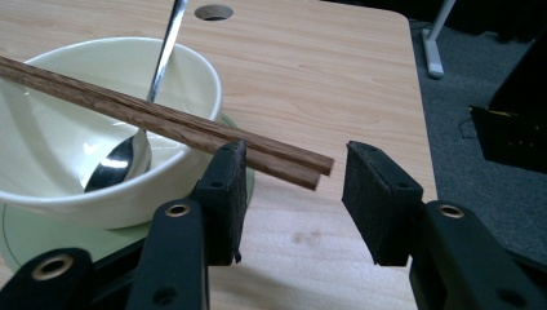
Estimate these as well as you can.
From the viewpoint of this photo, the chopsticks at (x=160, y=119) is 11.7 cm away.
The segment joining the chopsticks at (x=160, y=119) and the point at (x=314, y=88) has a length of 17.9 cm.
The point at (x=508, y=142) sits 109.1 cm from the camera.
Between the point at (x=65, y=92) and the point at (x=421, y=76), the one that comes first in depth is the point at (x=65, y=92).
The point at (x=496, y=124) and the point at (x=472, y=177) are 32.7 cm apart.
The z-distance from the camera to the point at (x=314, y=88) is 26.7 cm.
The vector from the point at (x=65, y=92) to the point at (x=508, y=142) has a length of 140.2 cm.
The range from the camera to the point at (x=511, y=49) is 160.1 cm.
